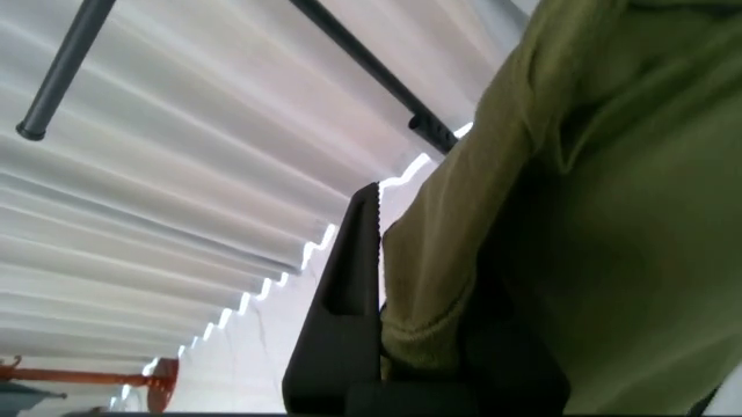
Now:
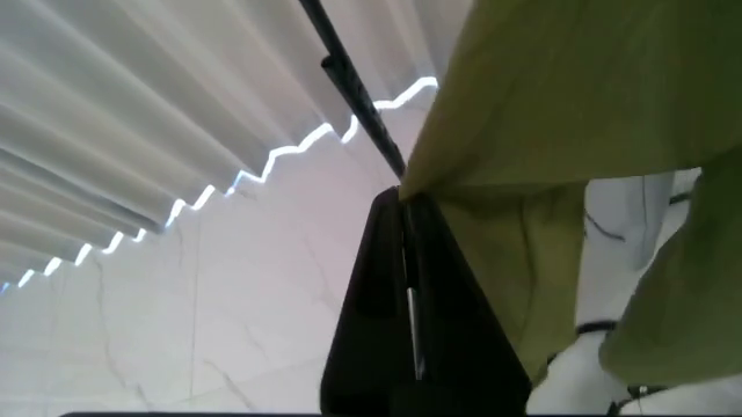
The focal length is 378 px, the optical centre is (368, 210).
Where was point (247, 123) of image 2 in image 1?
[353, 167]
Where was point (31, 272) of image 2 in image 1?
[211, 325]
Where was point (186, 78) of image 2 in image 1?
[296, 143]
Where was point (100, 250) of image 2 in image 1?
[256, 297]
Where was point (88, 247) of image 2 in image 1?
[247, 295]
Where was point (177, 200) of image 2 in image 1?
[307, 243]
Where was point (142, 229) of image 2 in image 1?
[284, 274]
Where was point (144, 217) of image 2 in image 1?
[283, 263]
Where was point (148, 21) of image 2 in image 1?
[261, 107]
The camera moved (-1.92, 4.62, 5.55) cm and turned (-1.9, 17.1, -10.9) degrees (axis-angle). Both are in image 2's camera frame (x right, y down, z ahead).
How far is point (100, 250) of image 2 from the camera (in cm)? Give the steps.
Match in image 1: (256, 297)
Lens distortion: small
Corrected for the turn = (256, 297) rotated by (1.9, -17.1, 10.9) degrees = (102, 259)
Disparity in y = 259 - 250 = 9 px, too small to triangulate
Depth ≈ 172.8 cm
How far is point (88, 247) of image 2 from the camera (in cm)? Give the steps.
Match in image 1: (247, 295)
Lens distortion: small
Corrected for the turn = (247, 295) rotated by (1.9, -17.1, 10.9) degrees = (91, 255)
Disparity in y = 255 - 247 = 8 px, too small to triangulate
Depth ≈ 169.3 cm
